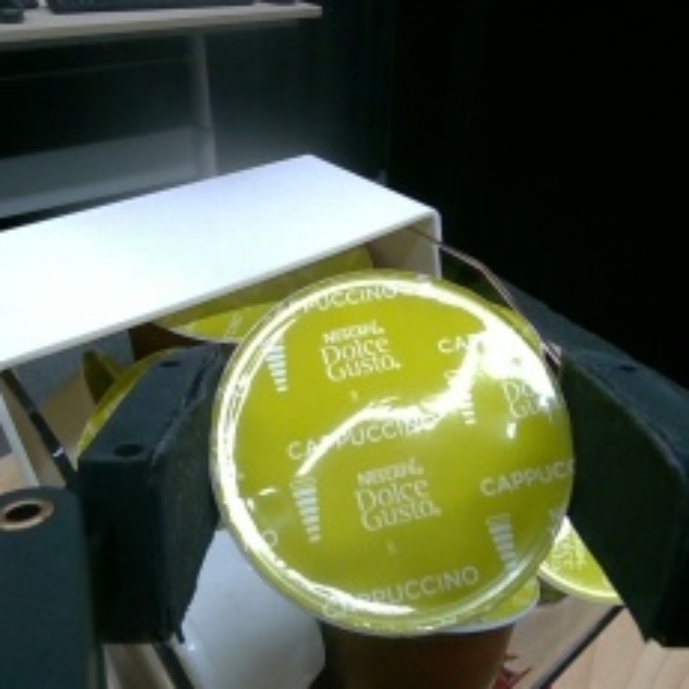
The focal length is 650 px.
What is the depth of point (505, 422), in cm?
8.1
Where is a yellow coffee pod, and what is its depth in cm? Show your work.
Pixel: (392, 466)
Endpoints: (392, 272), (392, 633)
Size in pixels = 633 − 272 = 361 px
Physical size ≈ 4.4 cm
Depth = focal length × physical size / size in pixels = 650 × 4.4 / 361 = 7.9 cm
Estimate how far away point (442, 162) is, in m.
1.716
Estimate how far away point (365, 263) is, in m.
0.223
